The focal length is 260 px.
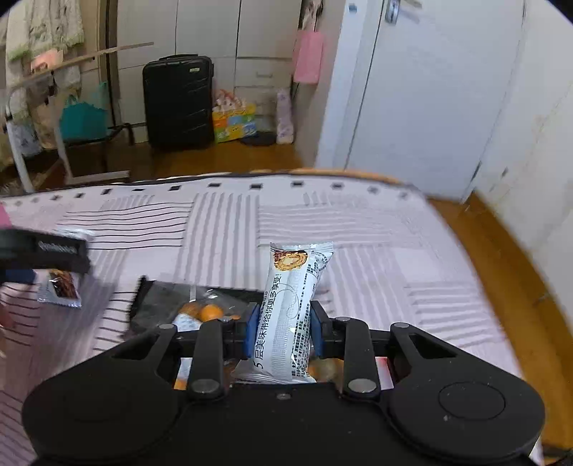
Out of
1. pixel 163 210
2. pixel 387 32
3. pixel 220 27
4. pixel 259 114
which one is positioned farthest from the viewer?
pixel 259 114

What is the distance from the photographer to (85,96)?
1125 mm

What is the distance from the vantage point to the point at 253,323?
120mm

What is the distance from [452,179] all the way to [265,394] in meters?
1.593

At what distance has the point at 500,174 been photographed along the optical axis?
1056 millimetres

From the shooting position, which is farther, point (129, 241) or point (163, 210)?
point (163, 210)

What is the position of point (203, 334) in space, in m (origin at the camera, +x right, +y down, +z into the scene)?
(-0.027, 0.029, 0.085)

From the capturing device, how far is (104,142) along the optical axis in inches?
42.56

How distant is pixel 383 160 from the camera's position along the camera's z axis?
45.71 inches

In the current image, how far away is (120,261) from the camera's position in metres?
0.228

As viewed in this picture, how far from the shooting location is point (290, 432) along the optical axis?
1.70 inches

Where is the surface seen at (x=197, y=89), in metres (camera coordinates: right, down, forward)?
(-0.432, -0.816, 1.127)

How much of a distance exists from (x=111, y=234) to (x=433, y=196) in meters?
1.530

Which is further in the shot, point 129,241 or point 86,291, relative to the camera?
point 129,241

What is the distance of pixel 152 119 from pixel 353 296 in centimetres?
141.1

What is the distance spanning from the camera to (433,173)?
4.008 feet

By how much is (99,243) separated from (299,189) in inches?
9.97

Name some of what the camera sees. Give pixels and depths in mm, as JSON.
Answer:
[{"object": "white door", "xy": [430, 90], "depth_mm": 899}, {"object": "black suitcase", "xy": [177, 100], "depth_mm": 1142}]
